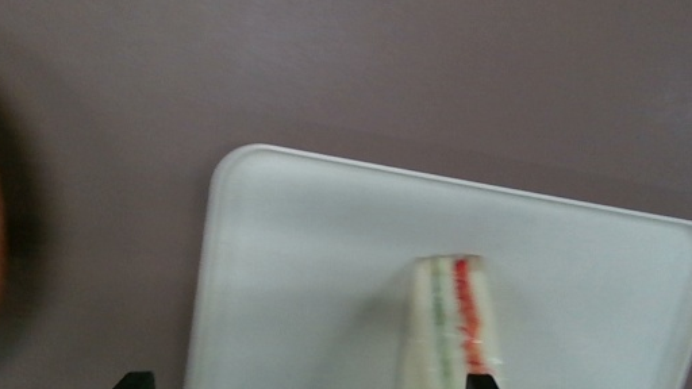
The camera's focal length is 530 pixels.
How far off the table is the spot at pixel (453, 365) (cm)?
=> ~4.7 centimetres
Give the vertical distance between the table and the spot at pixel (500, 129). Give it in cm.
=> ~0.0 centimetres
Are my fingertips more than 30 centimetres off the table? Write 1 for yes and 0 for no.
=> 0
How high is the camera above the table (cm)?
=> ~36.5 centimetres
